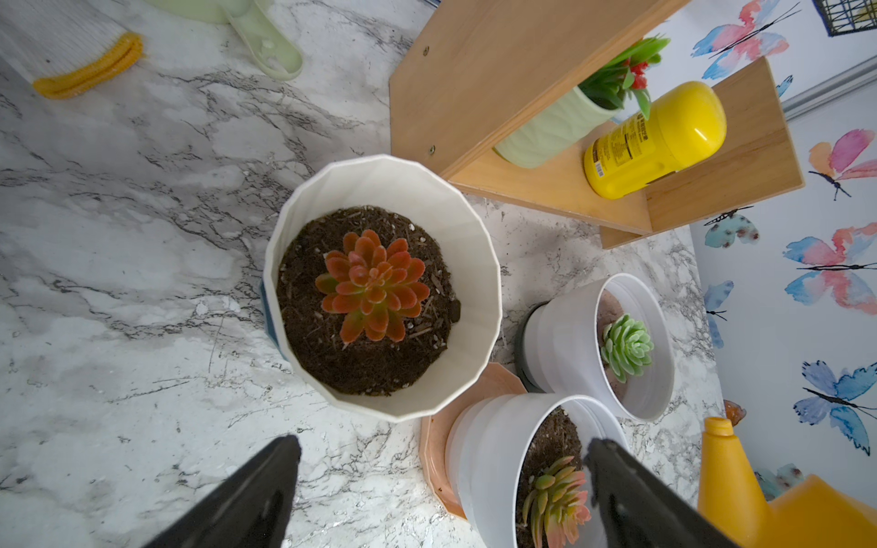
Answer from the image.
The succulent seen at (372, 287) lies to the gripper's left.
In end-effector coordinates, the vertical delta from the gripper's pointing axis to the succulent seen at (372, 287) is 0.4 cm up.
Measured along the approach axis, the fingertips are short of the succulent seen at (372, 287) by 9.4 cm.
